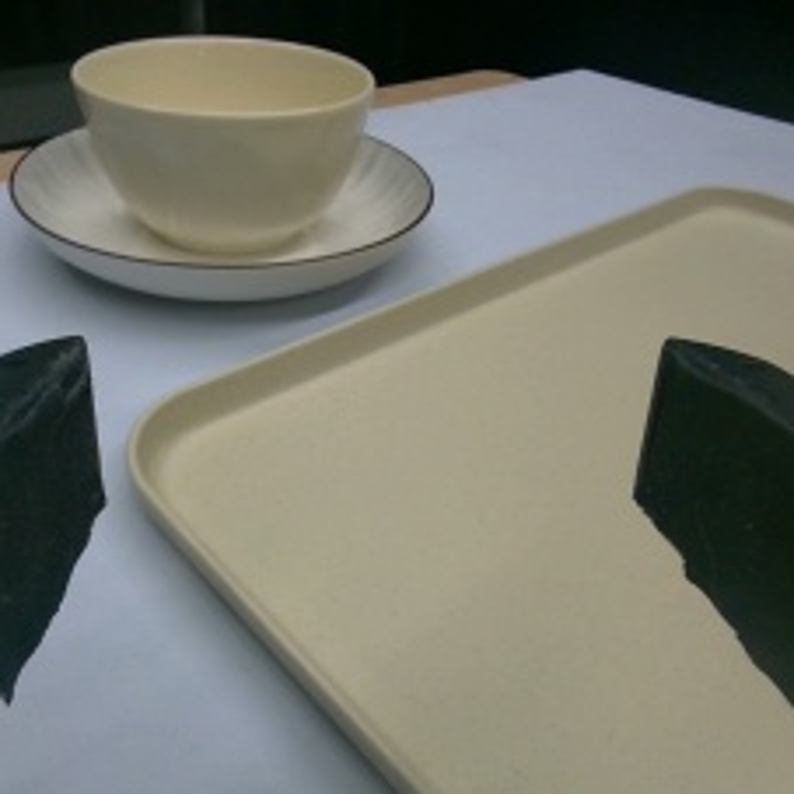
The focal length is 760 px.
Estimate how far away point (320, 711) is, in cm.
16.1
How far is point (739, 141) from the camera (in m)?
0.519
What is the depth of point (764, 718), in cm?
16.5
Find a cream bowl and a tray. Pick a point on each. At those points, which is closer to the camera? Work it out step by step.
Cream bowl: at (197, 162), depth ≈ 27.1 cm
Tray: at (383, 480), depth ≈ 21.9 cm
Comparison: 21.9 < 27.1
Closer: tray
